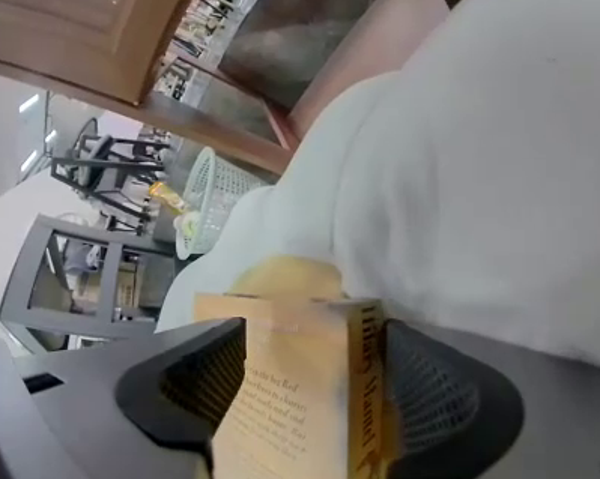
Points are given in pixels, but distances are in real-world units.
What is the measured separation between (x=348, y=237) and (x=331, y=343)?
2.68 inches

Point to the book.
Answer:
[296, 452]

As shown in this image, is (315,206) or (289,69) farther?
(289,69)

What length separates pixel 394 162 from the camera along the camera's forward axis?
4.65 inches

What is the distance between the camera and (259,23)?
0.40 metres

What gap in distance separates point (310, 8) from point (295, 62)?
14.7 centimetres

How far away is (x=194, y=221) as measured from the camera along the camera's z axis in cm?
53.0

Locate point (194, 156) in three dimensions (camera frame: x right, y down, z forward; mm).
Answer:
(-326, -246, 636)

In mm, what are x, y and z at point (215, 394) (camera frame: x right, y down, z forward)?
(-32, 59, 78)

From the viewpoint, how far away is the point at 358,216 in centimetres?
13.9

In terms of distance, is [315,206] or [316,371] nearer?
[316,371]

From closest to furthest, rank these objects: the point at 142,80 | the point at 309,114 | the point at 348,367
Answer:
1. the point at 348,367
2. the point at 142,80
3. the point at 309,114

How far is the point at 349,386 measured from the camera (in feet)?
0.31

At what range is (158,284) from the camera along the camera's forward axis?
1.10 m

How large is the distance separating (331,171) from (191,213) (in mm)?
475

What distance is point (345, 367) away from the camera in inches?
3.80

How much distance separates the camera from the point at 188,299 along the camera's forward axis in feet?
1.30

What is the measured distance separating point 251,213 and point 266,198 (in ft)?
0.14
